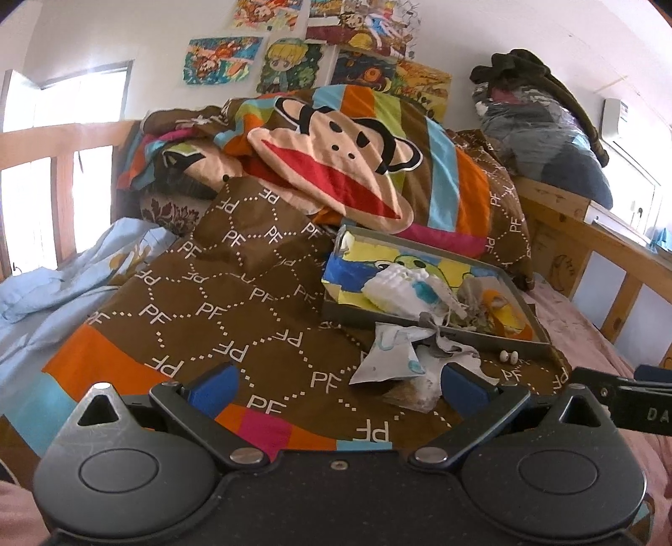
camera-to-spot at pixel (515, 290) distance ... 52.6 cm
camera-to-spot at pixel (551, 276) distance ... 72.6 cm
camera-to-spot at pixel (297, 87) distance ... 125.6 cm
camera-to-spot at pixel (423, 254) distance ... 59.4 cm
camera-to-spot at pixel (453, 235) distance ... 58.7 cm
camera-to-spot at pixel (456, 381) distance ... 11.1 cm
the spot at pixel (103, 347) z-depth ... 22.6 cm
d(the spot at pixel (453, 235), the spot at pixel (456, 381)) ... 52.8 cm
